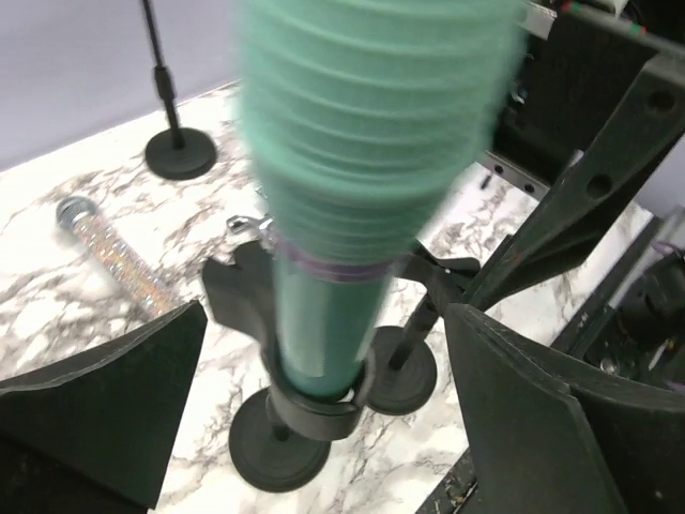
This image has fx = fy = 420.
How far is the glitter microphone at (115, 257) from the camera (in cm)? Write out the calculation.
Actual size ≈ 3.8 cm
Edges: (105, 267), (128, 245)
Size in the image = √((128 - 105)² + (267 - 245)²) = 32 px
Distance from the camera = focal length × actual size / size in the image = 420 × 3.8 / 32 = 49.9 cm
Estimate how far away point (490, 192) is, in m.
0.712
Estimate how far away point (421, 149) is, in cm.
9.6
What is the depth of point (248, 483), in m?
0.428
